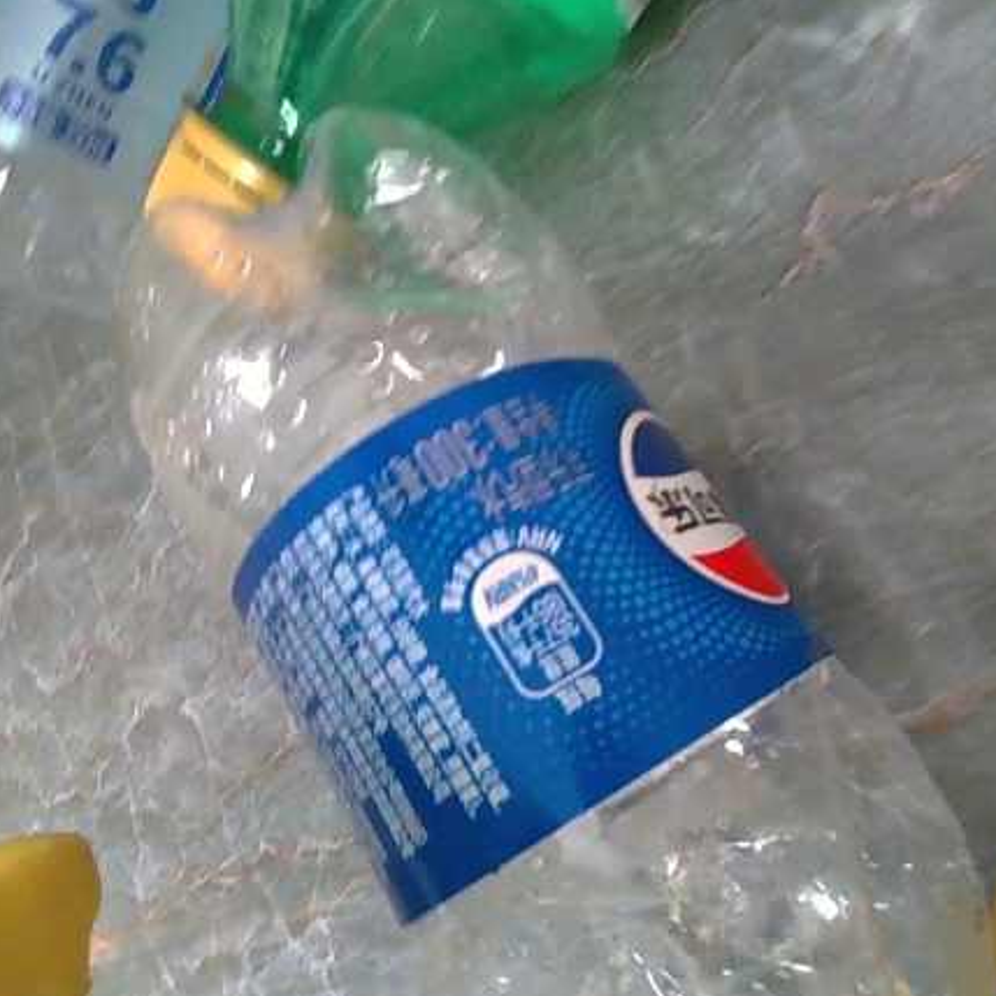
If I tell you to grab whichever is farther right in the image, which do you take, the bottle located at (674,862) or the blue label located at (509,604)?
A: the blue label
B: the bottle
B
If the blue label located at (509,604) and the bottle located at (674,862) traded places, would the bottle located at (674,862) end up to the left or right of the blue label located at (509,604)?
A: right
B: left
B
